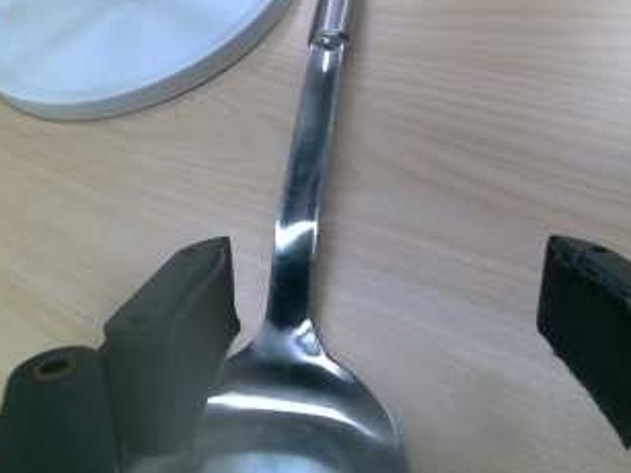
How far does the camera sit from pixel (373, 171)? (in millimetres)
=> ~192 millimetres
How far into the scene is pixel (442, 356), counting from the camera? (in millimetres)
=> ~149 millimetres
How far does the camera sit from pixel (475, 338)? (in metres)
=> ~0.150 metres
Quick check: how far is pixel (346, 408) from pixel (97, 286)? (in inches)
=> ~4.6 inches
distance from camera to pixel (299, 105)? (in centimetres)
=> ~22.0 centimetres
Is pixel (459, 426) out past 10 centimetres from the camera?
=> Yes
